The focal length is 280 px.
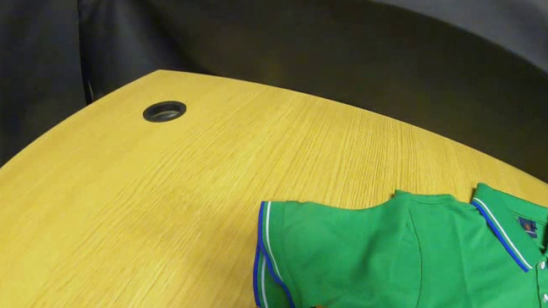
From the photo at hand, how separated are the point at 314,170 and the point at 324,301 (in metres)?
0.124

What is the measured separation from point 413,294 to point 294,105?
0.895 feet

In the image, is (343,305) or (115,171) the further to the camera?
(115,171)

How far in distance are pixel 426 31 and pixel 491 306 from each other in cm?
32.3

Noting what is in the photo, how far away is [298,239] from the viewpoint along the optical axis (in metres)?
0.166

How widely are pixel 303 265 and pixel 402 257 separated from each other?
70mm

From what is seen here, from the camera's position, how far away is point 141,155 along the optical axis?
0.734 ft

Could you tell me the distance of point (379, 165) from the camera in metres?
0.246

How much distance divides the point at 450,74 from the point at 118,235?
0.390 metres

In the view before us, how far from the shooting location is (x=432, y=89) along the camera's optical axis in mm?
301

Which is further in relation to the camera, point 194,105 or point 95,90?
point 95,90

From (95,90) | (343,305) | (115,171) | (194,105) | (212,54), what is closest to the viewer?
(343,305)

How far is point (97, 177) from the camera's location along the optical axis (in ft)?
0.648

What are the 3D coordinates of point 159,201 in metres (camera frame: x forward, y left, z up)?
(0.182, 0.084, -0.036)

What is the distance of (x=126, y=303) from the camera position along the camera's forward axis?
115mm

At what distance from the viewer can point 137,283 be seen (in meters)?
0.127

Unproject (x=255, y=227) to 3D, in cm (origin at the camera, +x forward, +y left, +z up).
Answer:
(17.0, 1.2, -5.4)

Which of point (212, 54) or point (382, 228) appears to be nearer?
point (382, 228)

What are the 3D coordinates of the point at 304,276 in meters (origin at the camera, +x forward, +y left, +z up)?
(0.145, -0.018, -0.082)

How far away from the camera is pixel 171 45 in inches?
15.96

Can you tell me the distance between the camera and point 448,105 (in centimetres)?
30.3

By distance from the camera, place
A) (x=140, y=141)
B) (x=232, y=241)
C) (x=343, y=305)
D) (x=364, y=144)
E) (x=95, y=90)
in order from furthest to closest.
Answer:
(x=95, y=90)
(x=364, y=144)
(x=140, y=141)
(x=232, y=241)
(x=343, y=305)

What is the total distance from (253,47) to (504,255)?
0.412 meters
